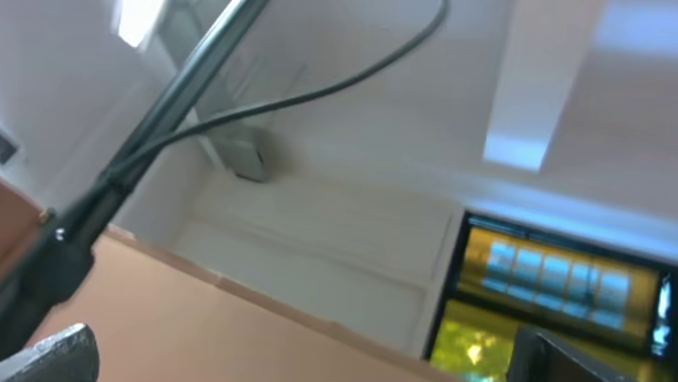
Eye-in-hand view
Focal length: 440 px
How far are point (403, 369) and point (492, 138) from each other (meters)?
1.71

Find the distance between point (403, 369) and the camera. (in meters)
0.92

which of point (127, 346) and point (302, 299) does the camera see from farther away
point (302, 299)

Of point (492, 138) and point (332, 136), which lies nearer to the camera?
point (492, 138)

How far is point (462, 276) from me, looking through this camera (meters)?
2.71

Work out how far point (261, 288) is from the camera's viewpoint. (in meters)
2.64

